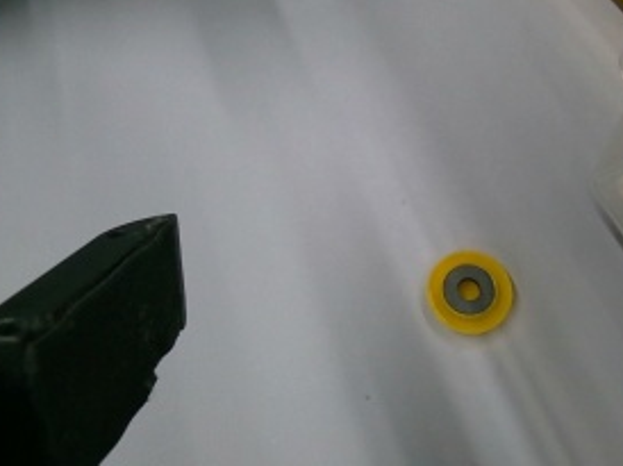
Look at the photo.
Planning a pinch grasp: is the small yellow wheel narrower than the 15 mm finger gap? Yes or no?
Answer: no
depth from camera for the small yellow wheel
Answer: 175 mm
